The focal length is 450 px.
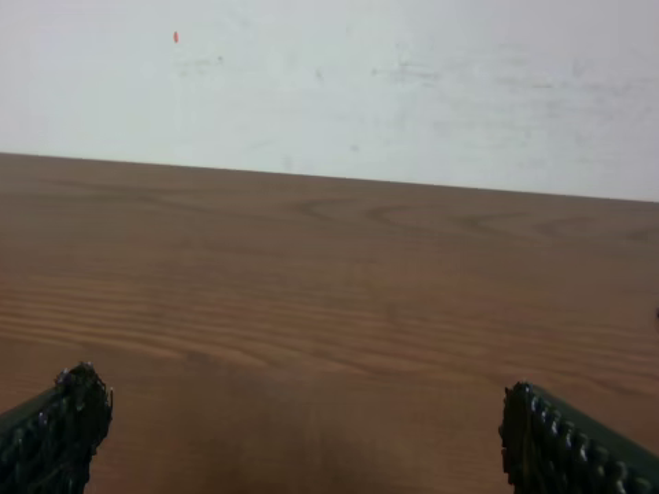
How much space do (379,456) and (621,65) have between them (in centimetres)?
53.4

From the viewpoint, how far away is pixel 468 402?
30.5cm

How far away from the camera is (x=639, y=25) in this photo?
51.7cm

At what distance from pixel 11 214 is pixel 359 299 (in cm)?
38.1

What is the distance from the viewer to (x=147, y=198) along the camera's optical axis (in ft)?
1.681

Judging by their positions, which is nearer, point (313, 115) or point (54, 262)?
point (54, 262)

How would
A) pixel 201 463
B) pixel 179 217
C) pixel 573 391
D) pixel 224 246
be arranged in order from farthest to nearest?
1. pixel 179 217
2. pixel 224 246
3. pixel 573 391
4. pixel 201 463

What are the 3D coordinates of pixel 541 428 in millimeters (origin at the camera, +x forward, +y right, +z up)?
(83, 39, -33)

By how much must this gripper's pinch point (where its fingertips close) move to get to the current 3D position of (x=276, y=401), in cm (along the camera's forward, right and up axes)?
(19.6, -2.9, -6.8)

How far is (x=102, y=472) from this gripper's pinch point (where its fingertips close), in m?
0.209

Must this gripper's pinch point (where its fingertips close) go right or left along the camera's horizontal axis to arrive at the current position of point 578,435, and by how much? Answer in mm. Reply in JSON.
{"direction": "right", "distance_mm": 46}

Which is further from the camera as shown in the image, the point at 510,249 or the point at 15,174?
the point at 15,174

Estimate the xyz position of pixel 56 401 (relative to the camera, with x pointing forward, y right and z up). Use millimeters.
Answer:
(86, -55, -31)

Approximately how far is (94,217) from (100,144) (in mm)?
168

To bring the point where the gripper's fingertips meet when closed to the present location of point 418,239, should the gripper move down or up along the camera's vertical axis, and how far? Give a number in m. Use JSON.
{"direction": "up", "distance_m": 0.042}

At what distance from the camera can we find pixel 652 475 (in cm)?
6.0

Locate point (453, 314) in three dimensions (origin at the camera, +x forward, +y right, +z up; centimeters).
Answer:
(38.2, 10.4, -5.7)

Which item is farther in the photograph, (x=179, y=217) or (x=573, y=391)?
(x=179, y=217)

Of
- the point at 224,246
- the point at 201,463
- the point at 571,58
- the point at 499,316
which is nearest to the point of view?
the point at 201,463

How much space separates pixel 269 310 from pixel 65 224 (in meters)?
0.254

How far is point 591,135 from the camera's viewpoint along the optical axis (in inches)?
22.72

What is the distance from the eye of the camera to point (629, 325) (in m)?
0.392

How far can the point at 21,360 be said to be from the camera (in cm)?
29.7

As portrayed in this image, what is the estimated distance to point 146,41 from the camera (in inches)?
20.31

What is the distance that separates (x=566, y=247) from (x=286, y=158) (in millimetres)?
350

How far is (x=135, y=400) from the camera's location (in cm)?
28.0
